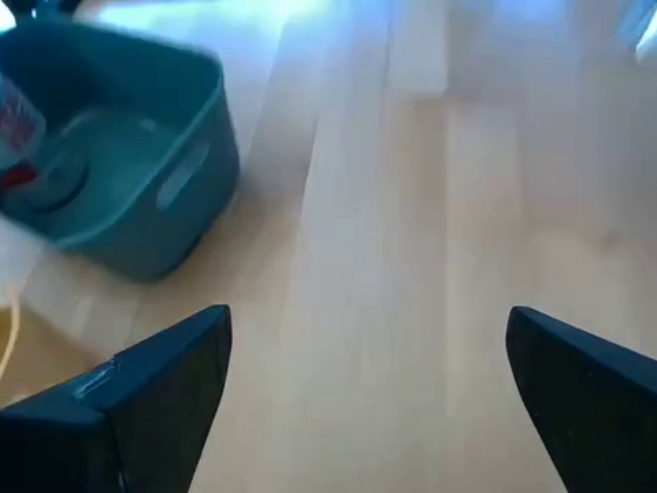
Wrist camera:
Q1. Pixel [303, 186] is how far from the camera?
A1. Depth: 12.1in.

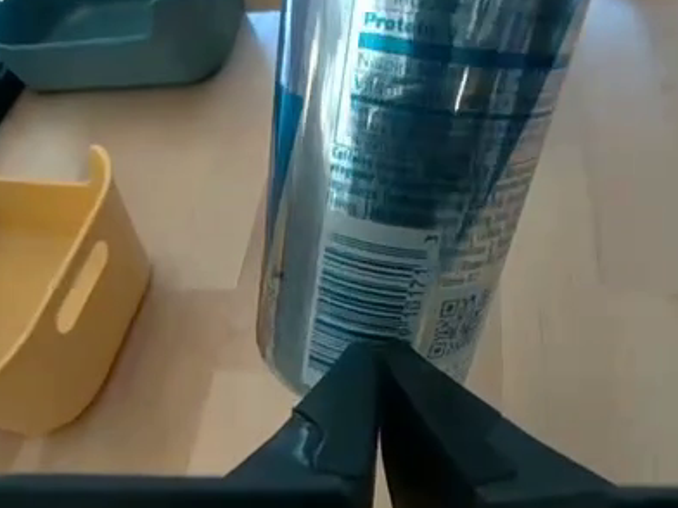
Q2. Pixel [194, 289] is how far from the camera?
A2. Depth: 12.4in.

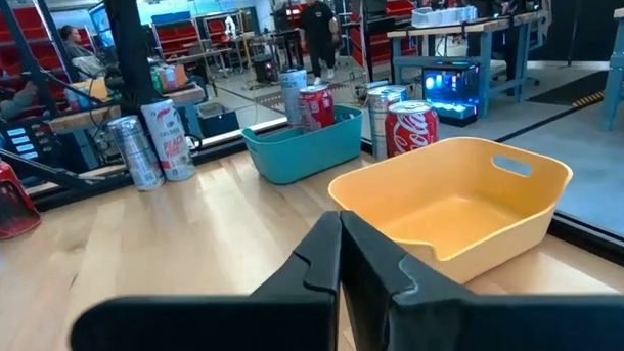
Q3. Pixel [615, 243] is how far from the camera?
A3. Depth: 11.7in.

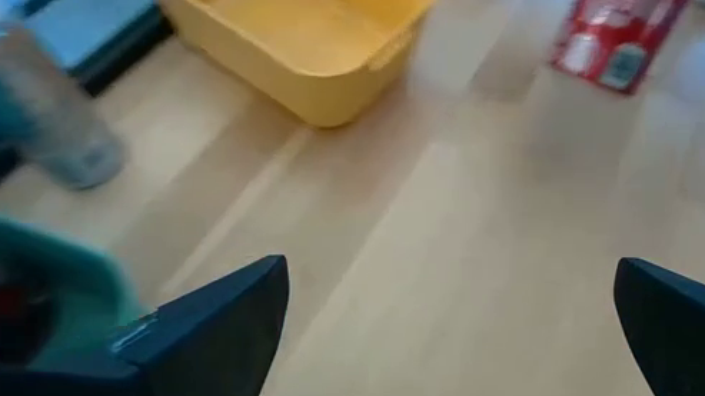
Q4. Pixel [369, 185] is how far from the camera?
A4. Depth: 13.6in.

